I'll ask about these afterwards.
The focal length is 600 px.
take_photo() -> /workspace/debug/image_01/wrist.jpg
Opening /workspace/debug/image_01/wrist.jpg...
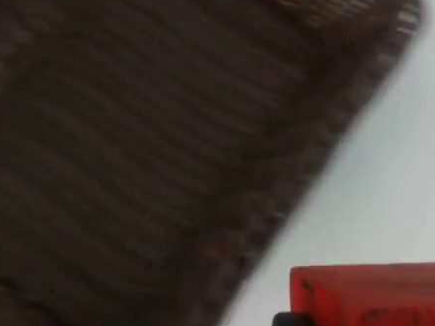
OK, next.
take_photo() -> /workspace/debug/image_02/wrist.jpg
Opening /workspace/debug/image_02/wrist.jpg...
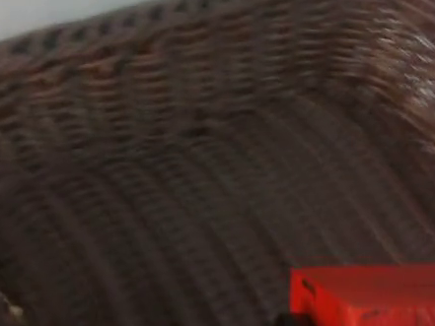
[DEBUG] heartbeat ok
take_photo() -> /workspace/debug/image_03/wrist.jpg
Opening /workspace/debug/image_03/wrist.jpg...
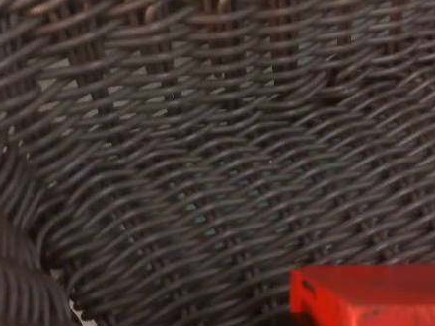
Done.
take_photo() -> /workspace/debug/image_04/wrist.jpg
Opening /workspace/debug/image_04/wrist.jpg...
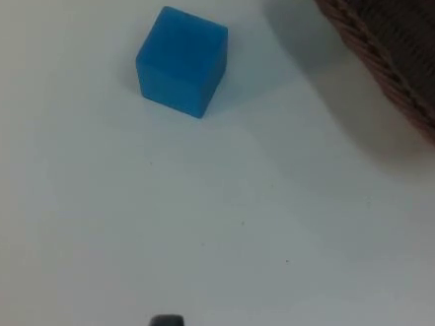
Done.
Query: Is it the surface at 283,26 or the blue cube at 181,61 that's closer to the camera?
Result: the blue cube at 181,61
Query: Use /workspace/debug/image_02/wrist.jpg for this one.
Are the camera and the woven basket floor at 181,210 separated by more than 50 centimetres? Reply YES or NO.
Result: NO
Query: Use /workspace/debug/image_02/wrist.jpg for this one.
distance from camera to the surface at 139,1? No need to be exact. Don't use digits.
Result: twenty-six centimetres
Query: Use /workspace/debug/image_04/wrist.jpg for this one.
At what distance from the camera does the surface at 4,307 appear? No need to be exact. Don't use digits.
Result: thirty-nine centimetres
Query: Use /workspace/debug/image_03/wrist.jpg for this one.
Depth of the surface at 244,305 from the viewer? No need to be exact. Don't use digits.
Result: seventeen centimetres
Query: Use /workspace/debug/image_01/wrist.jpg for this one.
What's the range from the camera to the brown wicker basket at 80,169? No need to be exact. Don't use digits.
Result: thirty-one centimetres
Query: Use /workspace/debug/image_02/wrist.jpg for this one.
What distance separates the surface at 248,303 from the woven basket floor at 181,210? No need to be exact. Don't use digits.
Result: five centimetres
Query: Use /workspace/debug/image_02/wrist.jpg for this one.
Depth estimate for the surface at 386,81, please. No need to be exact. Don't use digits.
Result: thirty-two centimetres
